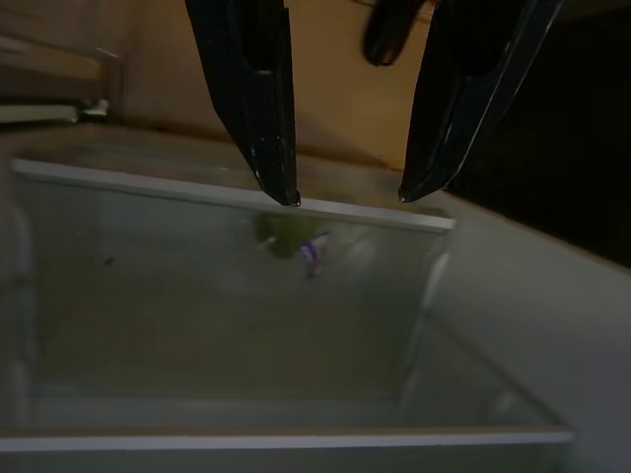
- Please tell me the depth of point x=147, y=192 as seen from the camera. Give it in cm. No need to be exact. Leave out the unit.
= 39
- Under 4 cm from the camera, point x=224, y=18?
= No.
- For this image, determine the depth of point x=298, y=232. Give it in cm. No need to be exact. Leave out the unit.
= 47
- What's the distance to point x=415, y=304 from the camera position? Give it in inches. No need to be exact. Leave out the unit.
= 20
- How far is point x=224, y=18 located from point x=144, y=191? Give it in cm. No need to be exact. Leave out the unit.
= 36
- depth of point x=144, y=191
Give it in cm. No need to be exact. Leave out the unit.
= 39
